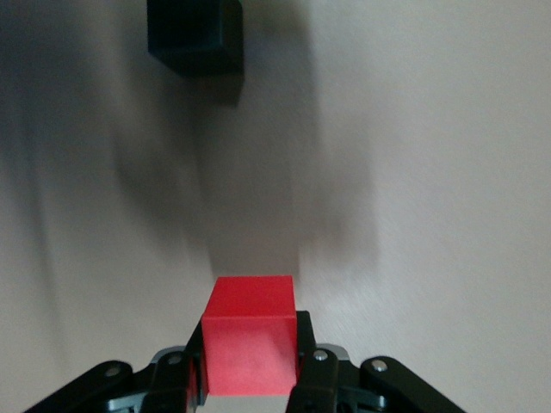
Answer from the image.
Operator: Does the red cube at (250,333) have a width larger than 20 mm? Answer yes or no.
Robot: yes
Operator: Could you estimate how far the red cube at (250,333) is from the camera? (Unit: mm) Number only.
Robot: 122
